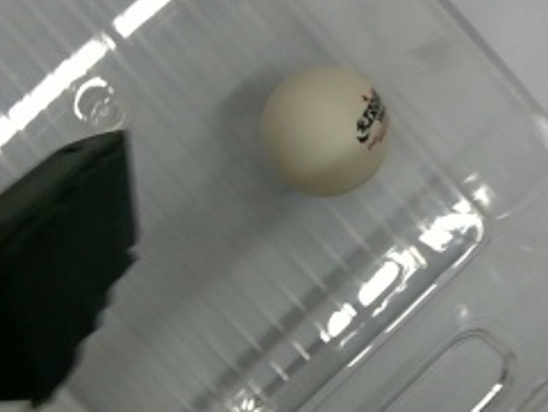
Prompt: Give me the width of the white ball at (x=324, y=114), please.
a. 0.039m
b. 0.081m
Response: a. 0.039m

